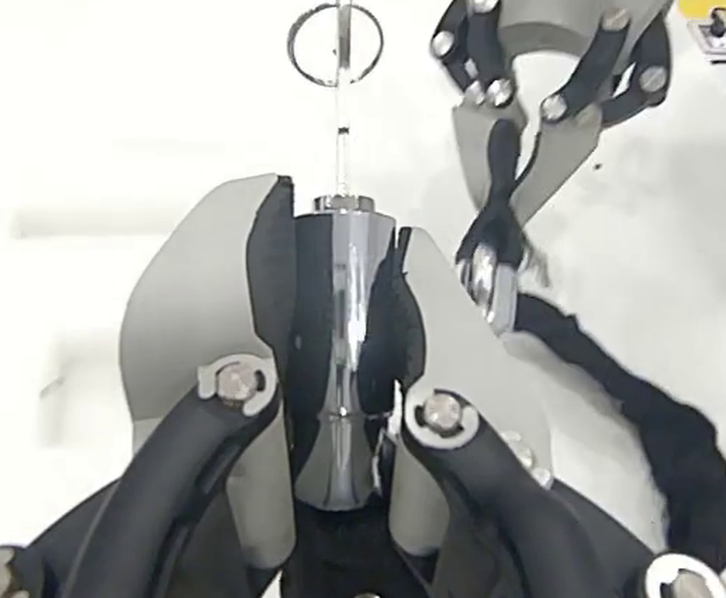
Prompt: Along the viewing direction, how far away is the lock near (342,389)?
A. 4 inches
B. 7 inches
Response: A.

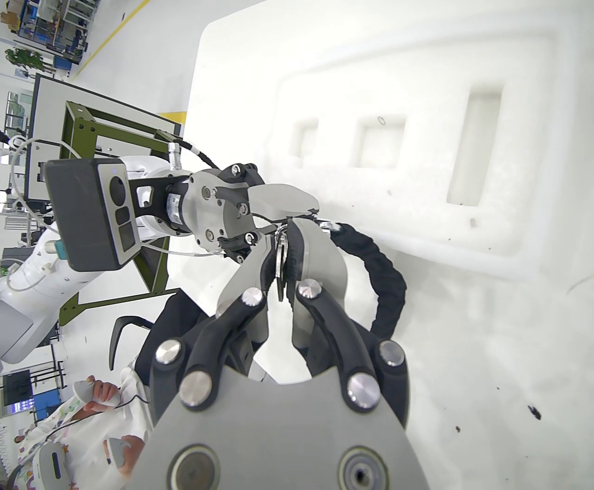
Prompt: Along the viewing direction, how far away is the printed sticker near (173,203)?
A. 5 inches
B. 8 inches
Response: B.

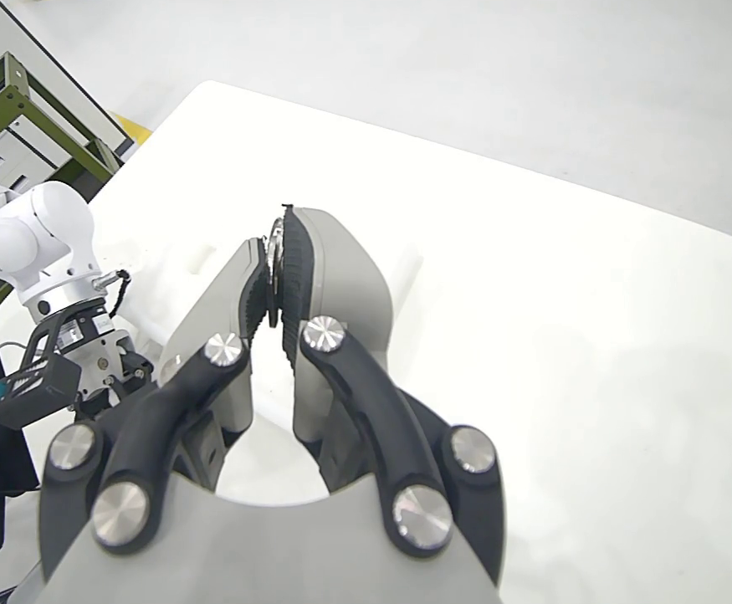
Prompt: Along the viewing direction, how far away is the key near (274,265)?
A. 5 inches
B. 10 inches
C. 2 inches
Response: A.

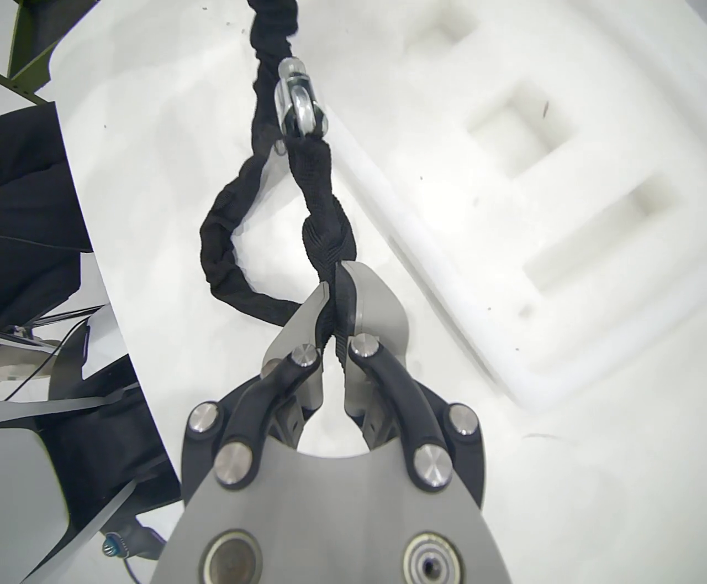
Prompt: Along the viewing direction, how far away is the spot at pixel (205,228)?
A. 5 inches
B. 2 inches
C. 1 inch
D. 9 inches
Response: D.

